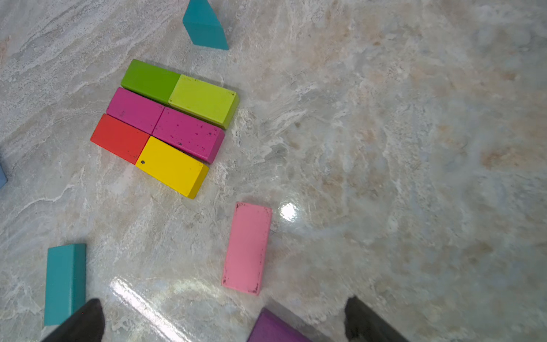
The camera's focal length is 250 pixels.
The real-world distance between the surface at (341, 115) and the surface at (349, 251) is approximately 10 centimeters.
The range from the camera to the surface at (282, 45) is 24 centimeters.
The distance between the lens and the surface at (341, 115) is 22 centimeters.
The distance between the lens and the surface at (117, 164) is 22 centimeters.
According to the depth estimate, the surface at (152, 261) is 20 centimeters from the camera.
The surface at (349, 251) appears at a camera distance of 20 centimeters.
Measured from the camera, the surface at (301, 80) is 23 centimeters away.
